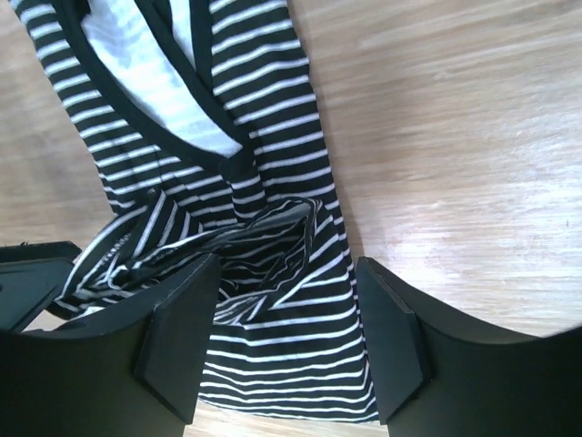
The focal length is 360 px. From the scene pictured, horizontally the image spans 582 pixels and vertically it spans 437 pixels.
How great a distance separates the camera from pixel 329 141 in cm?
19.0

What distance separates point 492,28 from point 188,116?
6.19 inches

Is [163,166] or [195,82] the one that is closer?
[195,82]

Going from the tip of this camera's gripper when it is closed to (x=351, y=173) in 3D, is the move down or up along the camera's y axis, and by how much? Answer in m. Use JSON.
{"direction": "up", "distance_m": 0.042}

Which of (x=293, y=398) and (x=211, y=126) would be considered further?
(x=293, y=398)

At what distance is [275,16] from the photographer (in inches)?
6.76

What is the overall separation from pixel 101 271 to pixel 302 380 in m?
0.14

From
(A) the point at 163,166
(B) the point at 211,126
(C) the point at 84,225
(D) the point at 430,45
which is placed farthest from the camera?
(C) the point at 84,225

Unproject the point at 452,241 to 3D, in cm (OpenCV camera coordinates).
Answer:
(8.4, 1.2, 18.6)

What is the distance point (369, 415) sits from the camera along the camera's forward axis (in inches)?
8.65

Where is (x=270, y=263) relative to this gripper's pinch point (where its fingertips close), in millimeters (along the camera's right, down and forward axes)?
(-10, 9, 64)

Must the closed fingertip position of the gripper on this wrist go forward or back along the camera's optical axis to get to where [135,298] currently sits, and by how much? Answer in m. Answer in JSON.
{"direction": "back", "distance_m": 0.056}

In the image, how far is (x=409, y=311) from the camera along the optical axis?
0.277 ft

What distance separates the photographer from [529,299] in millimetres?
182

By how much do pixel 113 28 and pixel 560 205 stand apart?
25.5cm

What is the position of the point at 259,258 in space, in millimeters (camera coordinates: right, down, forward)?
(-19, 24, 212)

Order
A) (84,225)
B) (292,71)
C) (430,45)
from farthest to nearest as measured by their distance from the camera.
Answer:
(84,225) → (292,71) → (430,45)

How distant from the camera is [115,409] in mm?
68

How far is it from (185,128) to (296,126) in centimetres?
7.0

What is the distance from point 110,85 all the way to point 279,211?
0.13 meters

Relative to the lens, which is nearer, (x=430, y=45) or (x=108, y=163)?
(x=430, y=45)

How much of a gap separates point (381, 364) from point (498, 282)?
0.361ft

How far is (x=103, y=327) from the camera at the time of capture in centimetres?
6.9

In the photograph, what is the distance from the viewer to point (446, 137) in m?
0.17

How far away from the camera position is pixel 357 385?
21.2 cm

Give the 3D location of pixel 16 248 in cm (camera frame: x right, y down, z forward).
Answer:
(-19.0, 2.1, 24.2)

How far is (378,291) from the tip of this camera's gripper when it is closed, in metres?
0.05
